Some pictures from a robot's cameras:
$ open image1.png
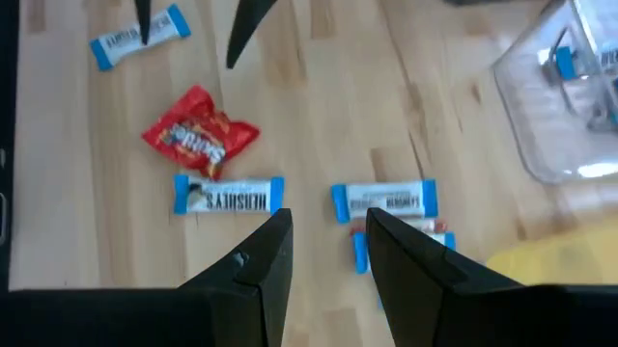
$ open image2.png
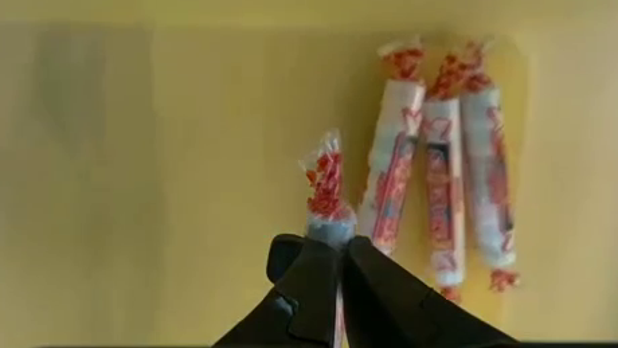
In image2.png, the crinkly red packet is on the right.
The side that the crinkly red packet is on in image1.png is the left.
